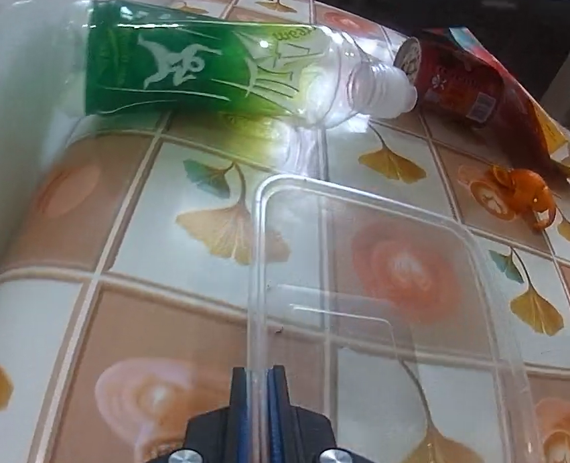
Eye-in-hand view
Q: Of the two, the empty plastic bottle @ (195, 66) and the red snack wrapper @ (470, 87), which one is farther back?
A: The farther one is the red snack wrapper.
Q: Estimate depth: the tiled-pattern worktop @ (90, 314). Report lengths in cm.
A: Estimated at 14 cm.
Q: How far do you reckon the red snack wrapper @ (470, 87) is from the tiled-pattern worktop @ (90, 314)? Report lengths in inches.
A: Roughly 13 in in a straight line.
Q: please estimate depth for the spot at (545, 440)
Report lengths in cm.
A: The depth is 16 cm.
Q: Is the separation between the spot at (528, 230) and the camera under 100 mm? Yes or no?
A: no
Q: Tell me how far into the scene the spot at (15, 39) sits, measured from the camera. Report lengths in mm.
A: I'd estimate 150 mm.
